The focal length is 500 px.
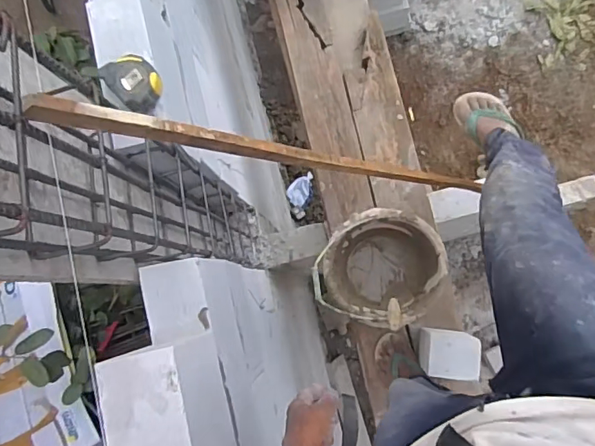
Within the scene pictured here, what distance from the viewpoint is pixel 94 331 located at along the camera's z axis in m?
1.968

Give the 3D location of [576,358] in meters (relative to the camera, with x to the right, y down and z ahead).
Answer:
(0.295, 0.143, 0.527)

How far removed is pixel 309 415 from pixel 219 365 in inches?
7.79

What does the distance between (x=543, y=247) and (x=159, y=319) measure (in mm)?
576

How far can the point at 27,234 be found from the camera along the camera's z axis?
1.841ft

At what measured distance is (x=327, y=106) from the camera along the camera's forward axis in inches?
60.30

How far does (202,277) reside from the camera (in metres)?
0.818

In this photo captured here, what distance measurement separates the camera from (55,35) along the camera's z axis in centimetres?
216.8

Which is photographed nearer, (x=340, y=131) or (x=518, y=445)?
(x=518, y=445)

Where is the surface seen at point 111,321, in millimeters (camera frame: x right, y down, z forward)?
(-765, 407, 2055)

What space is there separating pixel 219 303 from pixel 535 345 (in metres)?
0.511

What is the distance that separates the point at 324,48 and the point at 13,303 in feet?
5.175

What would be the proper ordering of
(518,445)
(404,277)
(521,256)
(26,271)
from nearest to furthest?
(518,445), (26,271), (521,256), (404,277)

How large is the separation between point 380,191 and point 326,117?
0.921 feet

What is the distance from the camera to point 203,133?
1.846 feet

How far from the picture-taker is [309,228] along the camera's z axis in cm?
163.4

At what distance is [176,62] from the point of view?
1066 millimetres

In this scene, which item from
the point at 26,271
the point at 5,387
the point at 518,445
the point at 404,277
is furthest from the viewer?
the point at 5,387

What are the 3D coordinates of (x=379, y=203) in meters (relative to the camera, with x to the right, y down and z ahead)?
(0.246, -0.057, 1.494)

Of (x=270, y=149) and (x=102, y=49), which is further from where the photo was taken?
(x=102, y=49)

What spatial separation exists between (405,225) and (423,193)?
203 mm

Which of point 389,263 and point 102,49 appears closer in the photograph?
point 102,49

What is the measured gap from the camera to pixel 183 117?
3.362ft
